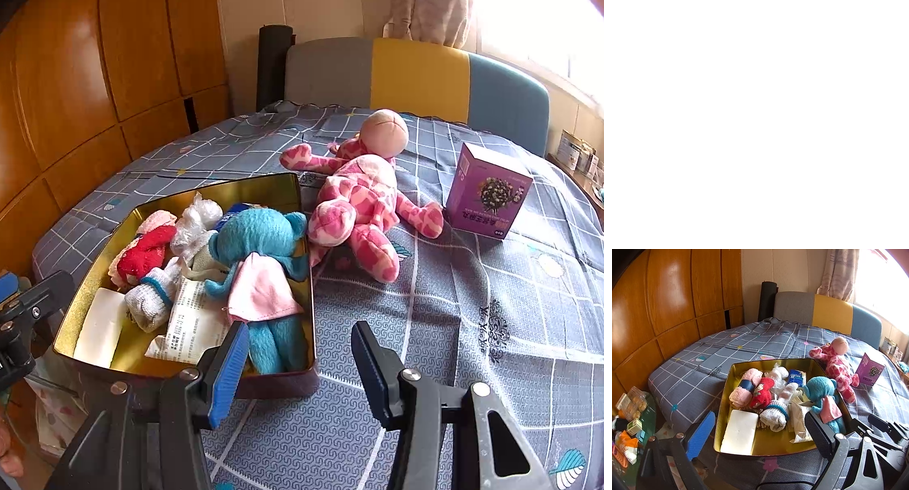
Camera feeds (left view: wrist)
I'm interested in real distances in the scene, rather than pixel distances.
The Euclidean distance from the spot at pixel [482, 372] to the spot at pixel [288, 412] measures 17.5cm.
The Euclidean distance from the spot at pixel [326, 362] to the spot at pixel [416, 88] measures 94.5cm.
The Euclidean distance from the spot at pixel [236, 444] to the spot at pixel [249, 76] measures 154.8cm.
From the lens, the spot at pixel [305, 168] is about 32.3cm away.
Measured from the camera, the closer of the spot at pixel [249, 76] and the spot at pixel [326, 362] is the spot at pixel [326, 362].
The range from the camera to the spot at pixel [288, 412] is 16.0cm.
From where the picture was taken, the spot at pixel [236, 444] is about 14.2cm away.
